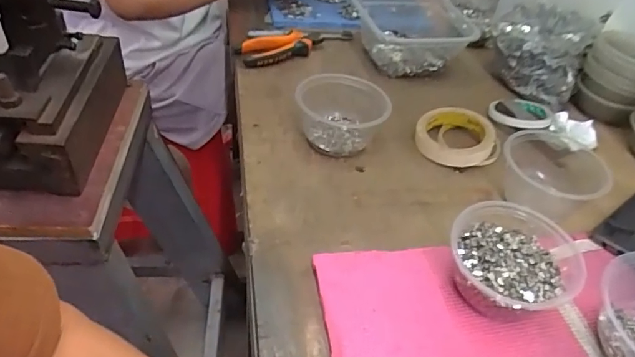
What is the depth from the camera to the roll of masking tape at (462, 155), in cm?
62.2
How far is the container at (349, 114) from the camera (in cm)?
59.3
